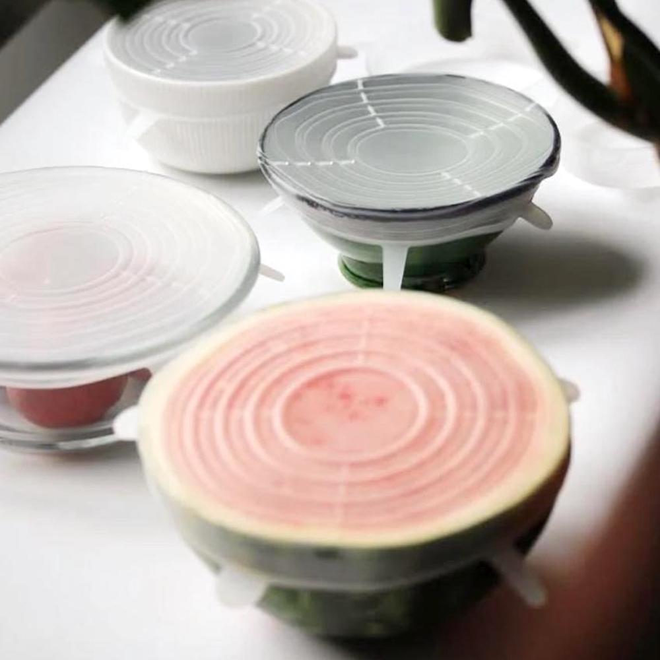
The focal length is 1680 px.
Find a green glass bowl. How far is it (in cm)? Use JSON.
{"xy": [418, 263], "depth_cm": 90.3}
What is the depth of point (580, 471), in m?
0.814
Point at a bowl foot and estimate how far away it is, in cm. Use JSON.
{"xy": [415, 276], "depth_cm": 91.6}
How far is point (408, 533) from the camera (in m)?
0.660
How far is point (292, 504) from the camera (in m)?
0.674
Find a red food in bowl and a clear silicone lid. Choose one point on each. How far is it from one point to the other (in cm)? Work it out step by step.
Red food in bowl: pixel (67, 403), depth ≈ 82.8 cm
Clear silicone lid: pixel (410, 145), depth ≈ 94.8 cm
Difference in the image plane ≈ 22.4 cm
Depth difference = 94.8 − 82.8 = 12.0 cm
Straight-line distance = √(difference in the image plane² + depth difference²) = √(22.4² + 12.0²) = 25.4 cm
